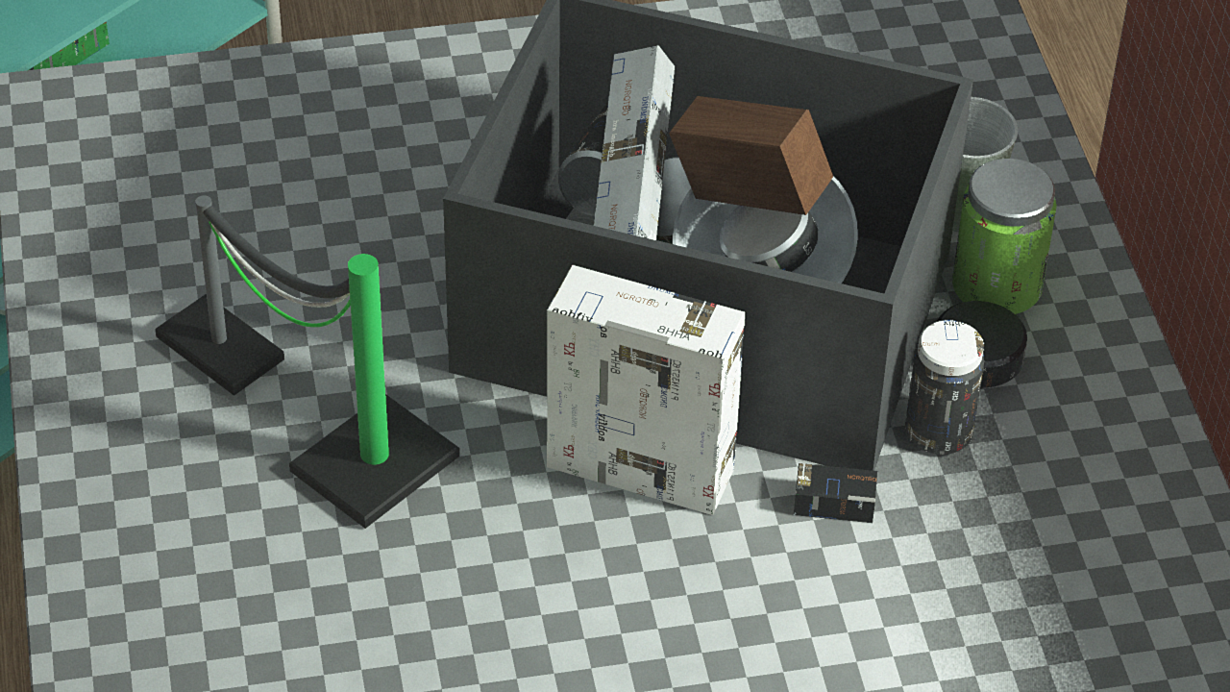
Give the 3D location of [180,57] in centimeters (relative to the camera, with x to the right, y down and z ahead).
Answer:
(-44.1, -29.3, 305.1)

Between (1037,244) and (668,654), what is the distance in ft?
1.760

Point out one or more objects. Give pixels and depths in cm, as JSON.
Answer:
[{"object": "box", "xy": [643, 388], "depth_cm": 255.8}, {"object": "jar", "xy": [945, 387], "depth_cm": 262.6}]

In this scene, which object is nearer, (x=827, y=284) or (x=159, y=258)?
(x=827, y=284)

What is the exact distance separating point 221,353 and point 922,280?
0.641 meters

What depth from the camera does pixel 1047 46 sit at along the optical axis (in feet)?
14.373

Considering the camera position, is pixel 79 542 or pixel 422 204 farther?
pixel 422 204

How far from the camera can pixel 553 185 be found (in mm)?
2926

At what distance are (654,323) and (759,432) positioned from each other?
20.8 centimetres

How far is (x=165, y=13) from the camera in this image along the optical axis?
372.8 centimetres

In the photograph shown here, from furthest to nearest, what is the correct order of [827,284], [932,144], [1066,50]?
[1066,50] → [932,144] → [827,284]

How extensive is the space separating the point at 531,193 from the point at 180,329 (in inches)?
14.12

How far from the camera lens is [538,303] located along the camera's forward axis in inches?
104.42

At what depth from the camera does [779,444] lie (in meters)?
2.685

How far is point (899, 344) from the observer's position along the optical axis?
2642mm

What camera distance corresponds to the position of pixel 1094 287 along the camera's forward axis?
2.846 meters

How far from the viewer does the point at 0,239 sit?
2.867m

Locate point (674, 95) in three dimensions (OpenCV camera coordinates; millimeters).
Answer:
(56, -236, 2829)
